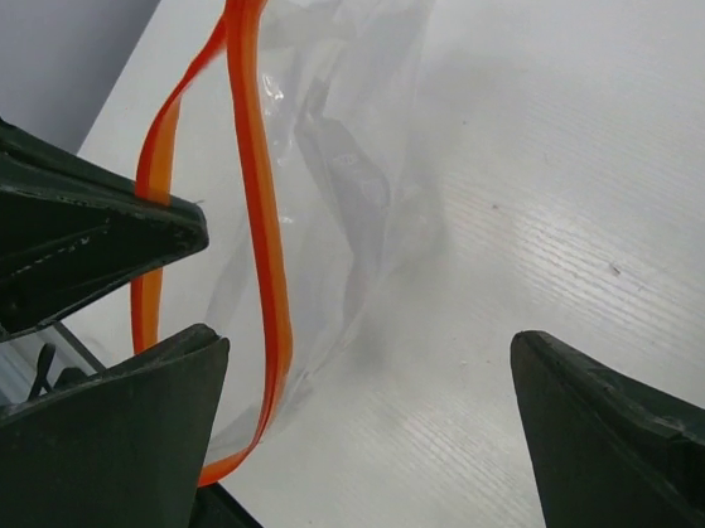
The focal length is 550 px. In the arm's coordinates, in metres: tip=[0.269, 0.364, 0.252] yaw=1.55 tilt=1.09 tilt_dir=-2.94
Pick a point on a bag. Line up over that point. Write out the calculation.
Bag: pixel (280, 131)
Where the gripper would land: (507, 351)
Offset right in the image ≈ -0.178 m
Offset up in the image ≈ 0.180 m
Image right, in the arm's axes = (cos(yaw), sin(yaw)) = (cos(1.55), sin(1.55)) = (0.021, 1.000)
Image up, in the arm's axes = (-sin(yaw), cos(yaw)) = (-1.000, 0.021)
Move = offset right · image right + offset up · image up = -0.178 · (0.021, 1.000) + 0.180 · (-1.000, 0.021) = (-0.184, -0.174) m
Target = tip + move = (0.269, 0.364) + (-0.184, -0.174) = (0.085, 0.190) m
Length of the move = √((-0.184)² + (-0.174)²) = 0.253 m
Already lined up (within 0.02 m)? 0.253 ≥ 0.02, so no
